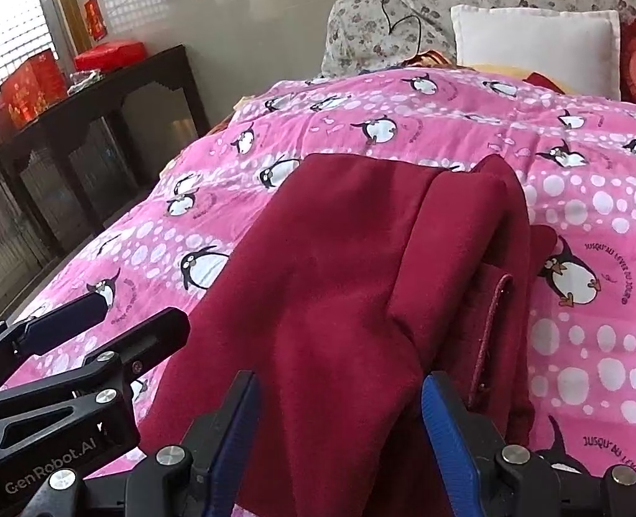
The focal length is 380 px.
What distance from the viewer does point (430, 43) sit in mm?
837

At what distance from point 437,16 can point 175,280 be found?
3.017 ft

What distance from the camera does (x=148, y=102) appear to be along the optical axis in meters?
1.969

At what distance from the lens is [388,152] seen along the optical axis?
1.157ft

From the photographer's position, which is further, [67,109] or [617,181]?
[67,109]

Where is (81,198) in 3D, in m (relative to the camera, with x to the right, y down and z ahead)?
(-0.965, -0.257, 1.343)

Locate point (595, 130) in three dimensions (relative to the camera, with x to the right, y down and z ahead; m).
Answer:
(0.309, -0.151, 0.333)

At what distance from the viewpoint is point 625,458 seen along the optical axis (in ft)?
0.398

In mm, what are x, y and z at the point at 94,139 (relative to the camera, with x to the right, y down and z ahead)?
(-1473, -799, 2134)

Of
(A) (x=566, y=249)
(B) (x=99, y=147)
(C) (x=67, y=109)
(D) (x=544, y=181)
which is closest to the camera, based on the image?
(A) (x=566, y=249)

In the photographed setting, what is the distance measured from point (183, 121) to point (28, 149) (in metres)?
0.912

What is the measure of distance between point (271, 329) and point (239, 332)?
18 millimetres

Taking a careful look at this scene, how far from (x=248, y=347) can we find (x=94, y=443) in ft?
0.339

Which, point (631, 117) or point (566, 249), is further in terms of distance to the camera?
point (631, 117)

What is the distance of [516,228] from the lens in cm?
19.3

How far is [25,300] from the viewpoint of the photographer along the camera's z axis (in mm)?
1791

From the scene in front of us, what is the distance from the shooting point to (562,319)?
0.640ft

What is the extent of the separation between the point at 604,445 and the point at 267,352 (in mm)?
178

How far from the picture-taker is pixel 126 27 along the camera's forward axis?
172.1 cm

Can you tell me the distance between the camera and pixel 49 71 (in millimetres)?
1320

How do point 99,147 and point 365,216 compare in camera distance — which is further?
point 99,147

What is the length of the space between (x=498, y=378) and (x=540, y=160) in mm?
234

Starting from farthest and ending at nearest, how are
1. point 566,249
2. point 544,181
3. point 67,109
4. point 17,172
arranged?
1. point 17,172
2. point 67,109
3. point 544,181
4. point 566,249
